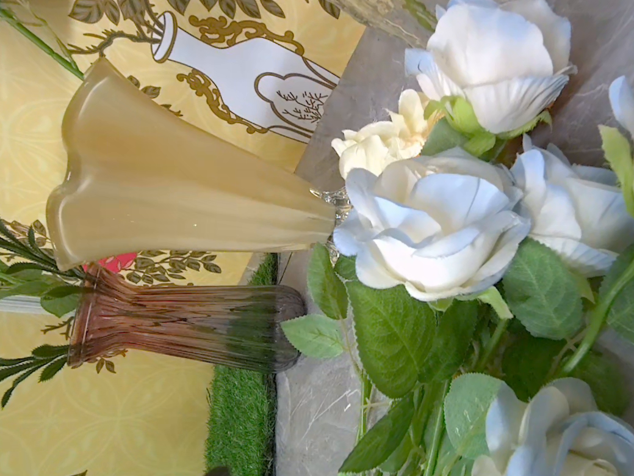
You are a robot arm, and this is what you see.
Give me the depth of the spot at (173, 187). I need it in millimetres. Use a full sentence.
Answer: The spot at (173, 187) appears at a camera distance of 342mm.
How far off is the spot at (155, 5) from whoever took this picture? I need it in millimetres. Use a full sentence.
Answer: In this image, the depth of the spot at (155, 5) is roughly 553mm.
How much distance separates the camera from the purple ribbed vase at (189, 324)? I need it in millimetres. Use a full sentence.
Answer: The range from the camera to the purple ribbed vase at (189, 324) is 491mm.
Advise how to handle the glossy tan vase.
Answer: Grip it gently around its narrower part and keep it steady, as it may be fragile and its wide rim could make it top-heavy.
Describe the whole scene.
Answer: White roses with green leaves fill one side of the photo, near a glossy tan vase and a purplish ribbed vase. Behind them is a yellow patterned backdrop with a picture of a white vase, along with a strip of artificial-looking grass. The photo appears turned on its side.
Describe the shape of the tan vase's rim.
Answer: The rim flares outward with a wavy, scalloped edge.
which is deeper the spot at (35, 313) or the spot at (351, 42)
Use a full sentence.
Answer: In terms of distance to the camera, between the spot at (35, 313) and the spot at (351, 42) the larger belongs to the spot at (35, 313).
